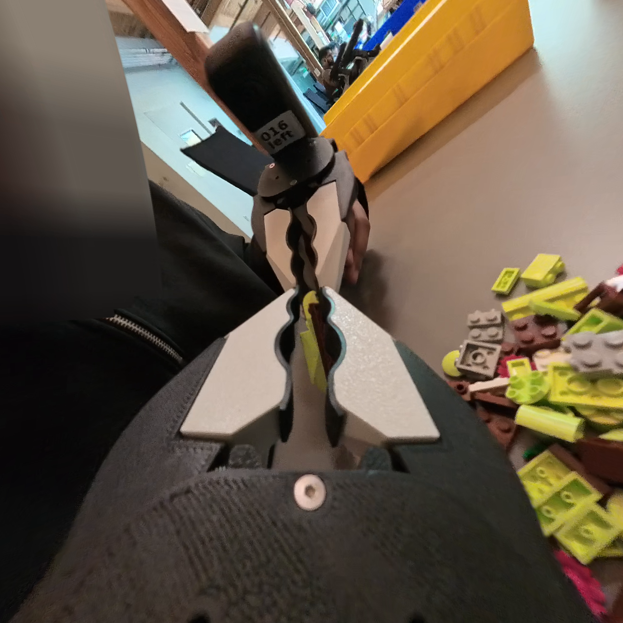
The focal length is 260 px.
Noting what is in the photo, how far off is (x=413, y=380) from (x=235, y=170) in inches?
49.29

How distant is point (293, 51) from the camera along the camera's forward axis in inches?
196.09

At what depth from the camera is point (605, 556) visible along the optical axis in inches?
3.09

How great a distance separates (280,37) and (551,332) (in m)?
7.117

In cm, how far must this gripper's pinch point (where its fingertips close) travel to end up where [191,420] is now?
10.1

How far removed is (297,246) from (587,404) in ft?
0.598

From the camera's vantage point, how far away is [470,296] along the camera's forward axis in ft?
0.543

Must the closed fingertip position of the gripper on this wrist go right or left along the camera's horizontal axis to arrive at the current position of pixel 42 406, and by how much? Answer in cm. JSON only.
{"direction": "left", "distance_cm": 15.8}

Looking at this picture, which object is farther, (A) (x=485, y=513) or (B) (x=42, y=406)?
(B) (x=42, y=406)

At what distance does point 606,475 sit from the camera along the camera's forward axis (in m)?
0.079

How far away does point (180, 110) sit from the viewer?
3.782 metres

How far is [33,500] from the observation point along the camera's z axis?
0.136 metres

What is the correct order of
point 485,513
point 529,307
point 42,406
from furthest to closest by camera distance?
point 42,406, point 529,307, point 485,513

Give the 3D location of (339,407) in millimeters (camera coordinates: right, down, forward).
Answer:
(8, 26, 71)

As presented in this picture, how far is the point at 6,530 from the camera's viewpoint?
12.6 cm

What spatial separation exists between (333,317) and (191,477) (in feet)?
0.229

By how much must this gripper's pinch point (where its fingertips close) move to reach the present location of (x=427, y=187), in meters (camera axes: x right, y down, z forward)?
(0.126, -0.120, 0.130)

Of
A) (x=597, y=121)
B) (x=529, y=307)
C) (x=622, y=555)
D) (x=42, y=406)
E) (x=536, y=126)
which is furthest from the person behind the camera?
(x=536, y=126)

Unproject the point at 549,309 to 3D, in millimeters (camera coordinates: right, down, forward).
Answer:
(104, -1, 114)

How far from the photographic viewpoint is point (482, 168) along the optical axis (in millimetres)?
234

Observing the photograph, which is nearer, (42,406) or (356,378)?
(356,378)

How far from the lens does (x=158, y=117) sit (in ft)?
11.211

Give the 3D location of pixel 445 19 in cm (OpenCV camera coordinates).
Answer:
(14.7, -32.0, 28.7)

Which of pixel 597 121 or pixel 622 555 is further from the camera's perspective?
pixel 597 121

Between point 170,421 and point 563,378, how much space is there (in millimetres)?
137

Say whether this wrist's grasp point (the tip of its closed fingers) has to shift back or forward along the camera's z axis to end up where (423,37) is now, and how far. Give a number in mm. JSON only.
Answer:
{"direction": "forward", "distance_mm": 146}
